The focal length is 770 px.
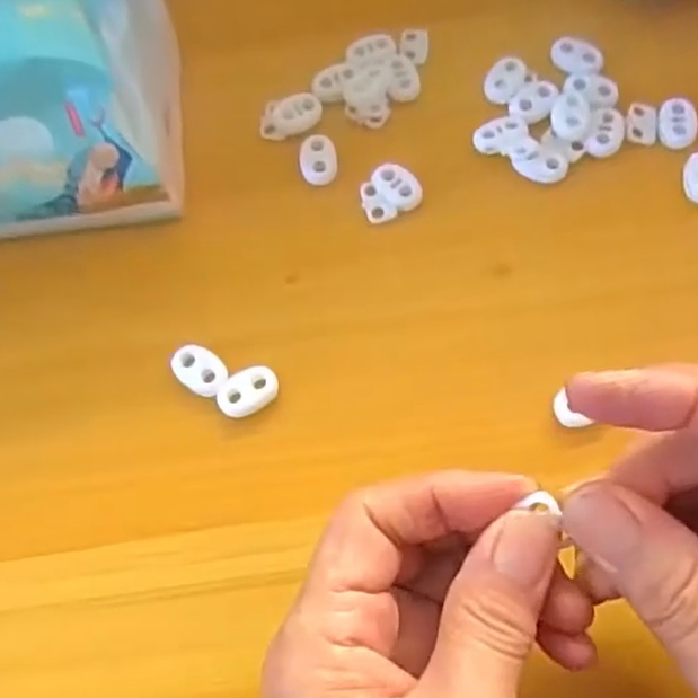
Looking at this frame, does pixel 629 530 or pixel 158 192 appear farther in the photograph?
pixel 158 192

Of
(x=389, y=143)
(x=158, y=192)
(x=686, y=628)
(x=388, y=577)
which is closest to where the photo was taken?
(x=686, y=628)

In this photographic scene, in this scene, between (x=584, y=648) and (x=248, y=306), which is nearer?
(x=584, y=648)

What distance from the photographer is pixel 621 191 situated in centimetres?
30.6

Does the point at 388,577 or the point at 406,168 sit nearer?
the point at 388,577

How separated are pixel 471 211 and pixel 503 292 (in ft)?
0.122

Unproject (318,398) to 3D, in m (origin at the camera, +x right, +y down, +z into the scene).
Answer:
(-0.011, 0.018, 0.286)

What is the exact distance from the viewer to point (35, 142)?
0.272m

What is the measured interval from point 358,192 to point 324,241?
0.025 meters

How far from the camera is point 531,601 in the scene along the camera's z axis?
7.66 inches

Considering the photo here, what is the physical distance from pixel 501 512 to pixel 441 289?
114mm

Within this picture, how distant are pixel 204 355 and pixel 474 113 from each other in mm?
151

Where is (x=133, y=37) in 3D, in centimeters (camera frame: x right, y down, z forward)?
(-7.8, -11.3, 28.0)

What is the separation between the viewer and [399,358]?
289 mm

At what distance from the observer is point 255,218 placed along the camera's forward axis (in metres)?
0.314

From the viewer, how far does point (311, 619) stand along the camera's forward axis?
7.56 inches

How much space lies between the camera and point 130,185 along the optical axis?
0.284 meters

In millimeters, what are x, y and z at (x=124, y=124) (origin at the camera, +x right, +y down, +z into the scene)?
(-77, -77, 265)

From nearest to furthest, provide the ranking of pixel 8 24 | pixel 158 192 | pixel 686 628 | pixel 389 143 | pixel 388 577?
1. pixel 686 628
2. pixel 388 577
3. pixel 8 24
4. pixel 158 192
5. pixel 389 143

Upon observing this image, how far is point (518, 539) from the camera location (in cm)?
19.8

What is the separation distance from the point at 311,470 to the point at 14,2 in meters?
0.187

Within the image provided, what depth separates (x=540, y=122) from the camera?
1.023ft
